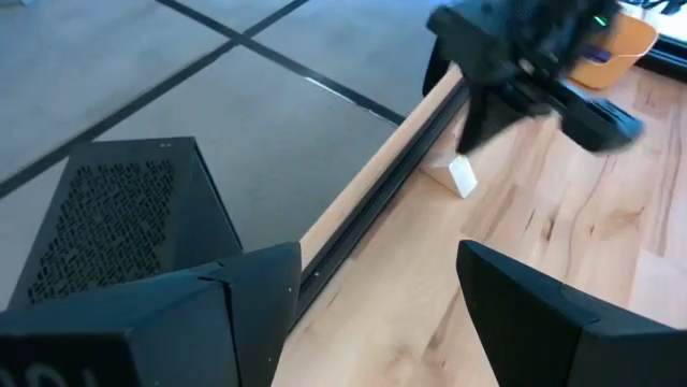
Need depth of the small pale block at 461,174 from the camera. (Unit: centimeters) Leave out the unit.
37.0

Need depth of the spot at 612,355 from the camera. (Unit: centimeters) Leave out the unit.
5.1

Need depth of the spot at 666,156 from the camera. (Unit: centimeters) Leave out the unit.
41.0

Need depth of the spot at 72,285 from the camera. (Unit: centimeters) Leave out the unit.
55.7

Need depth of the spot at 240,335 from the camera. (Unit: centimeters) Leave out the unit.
6.3

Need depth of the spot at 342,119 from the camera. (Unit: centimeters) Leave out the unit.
161.2

